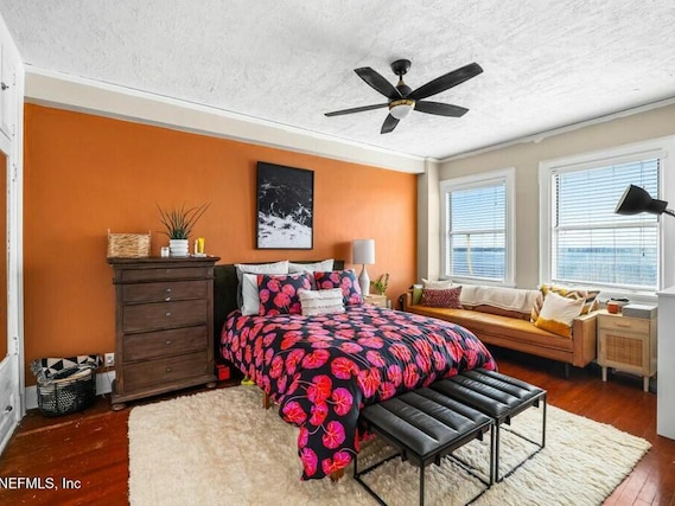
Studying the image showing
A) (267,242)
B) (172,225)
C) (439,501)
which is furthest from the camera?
(267,242)

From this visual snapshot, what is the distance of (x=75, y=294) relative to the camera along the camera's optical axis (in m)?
2.82

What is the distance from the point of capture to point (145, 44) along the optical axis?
2.32m

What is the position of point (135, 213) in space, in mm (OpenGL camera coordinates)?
(-1886, 364, -3093)

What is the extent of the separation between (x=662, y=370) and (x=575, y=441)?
0.80 m

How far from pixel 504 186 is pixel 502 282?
4.30 ft

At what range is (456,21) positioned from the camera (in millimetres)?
2144

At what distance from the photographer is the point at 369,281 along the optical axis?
4.71m

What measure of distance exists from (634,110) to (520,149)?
1147 millimetres

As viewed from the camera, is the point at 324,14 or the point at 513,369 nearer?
the point at 324,14

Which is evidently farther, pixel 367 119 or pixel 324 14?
pixel 367 119

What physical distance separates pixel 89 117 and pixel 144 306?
172 centimetres

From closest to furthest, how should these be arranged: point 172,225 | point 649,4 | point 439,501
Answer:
point 439,501 < point 649,4 < point 172,225

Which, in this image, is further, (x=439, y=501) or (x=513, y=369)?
(x=513, y=369)

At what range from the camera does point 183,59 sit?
8.26 ft

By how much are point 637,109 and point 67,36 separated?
4951 mm

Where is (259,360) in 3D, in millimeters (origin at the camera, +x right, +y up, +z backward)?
(-586, -806, -2496)

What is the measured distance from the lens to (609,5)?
2.01 metres

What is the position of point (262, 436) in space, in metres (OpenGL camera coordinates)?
(-0.51, -1.24, -2.26)

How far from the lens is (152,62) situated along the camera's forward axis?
254 centimetres

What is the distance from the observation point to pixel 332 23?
2132 millimetres

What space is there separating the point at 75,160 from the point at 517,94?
3961mm

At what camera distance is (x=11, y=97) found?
91.7 inches
